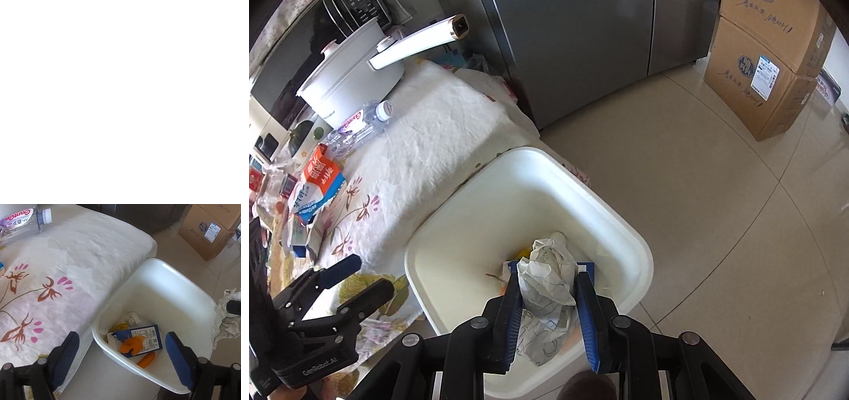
From the lens, the white tissue seen at (x=132, y=317) is about 462 millimetres away.
From the lens, the blue packet seen at (x=147, y=336) is about 429 millimetres away.
From the lens, the worktop seen at (x=75, y=254) is about 187 millimetres away.
From the lens, the bin seen at (x=173, y=284) is about 300 millimetres away.
From the lens, the spot at (x=41, y=368) is about 62 millimetres away.
From the lens, the spot at (x=120, y=324) is about 443 millimetres away.
The distance from the blue packet seen at (x=147, y=336) to the white tissue seen at (x=132, y=317) is 82 millimetres.
